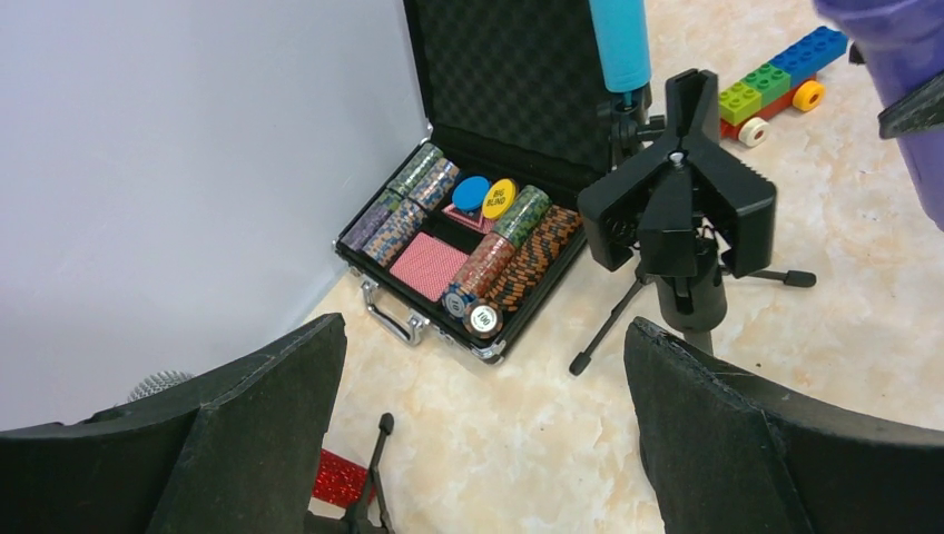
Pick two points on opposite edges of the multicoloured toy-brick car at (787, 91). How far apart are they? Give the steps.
True size ≈ 6.2 cm
Endpoints: (767, 61), (801, 111)
Size in pixels = √((801 − 767)² + (111 − 61)²) = 60 px
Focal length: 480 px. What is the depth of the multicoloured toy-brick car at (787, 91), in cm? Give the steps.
Depth = focal length × true size ÷ size in pixels = 480 × 6.2 ÷ 60 = 49.6 cm
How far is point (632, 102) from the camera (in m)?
0.333
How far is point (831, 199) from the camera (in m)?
0.428
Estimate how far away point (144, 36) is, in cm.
43.4
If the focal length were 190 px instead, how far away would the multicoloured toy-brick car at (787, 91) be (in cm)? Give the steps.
Depth = focal length × true size ÷ size in pixels = 190 × 6.2 ÷ 60 = 19.6 cm
